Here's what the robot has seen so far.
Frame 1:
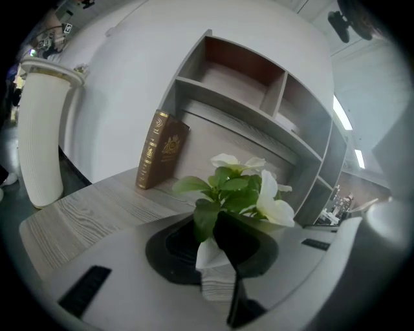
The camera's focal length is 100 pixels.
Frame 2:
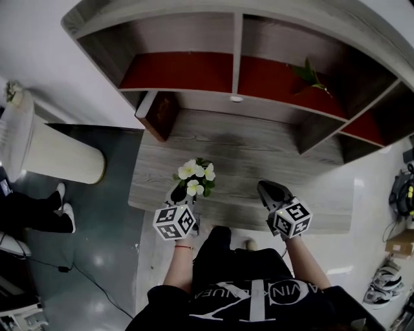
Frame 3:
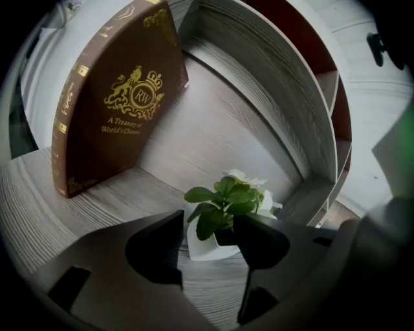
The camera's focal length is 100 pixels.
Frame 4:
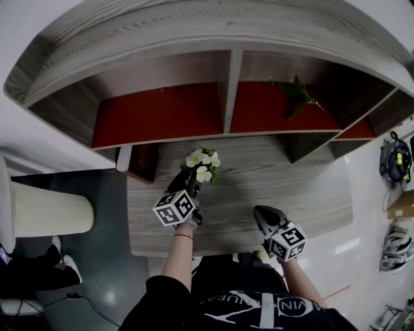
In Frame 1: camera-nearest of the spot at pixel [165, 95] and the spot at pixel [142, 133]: the spot at pixel [165, 95]
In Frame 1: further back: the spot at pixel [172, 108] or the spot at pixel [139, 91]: the spot at pixel [139, 91]
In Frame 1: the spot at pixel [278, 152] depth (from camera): 378 millimetres
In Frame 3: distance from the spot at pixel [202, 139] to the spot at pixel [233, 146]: 76 millimetres
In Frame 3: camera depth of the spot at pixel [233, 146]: 231 millimetres
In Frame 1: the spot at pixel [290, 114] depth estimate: 355 millimetres
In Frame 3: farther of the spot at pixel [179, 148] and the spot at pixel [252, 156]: the spot at pixel [252, 156]
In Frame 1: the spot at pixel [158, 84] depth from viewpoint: 330 millimetres
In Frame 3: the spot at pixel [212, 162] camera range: 237 millimetres
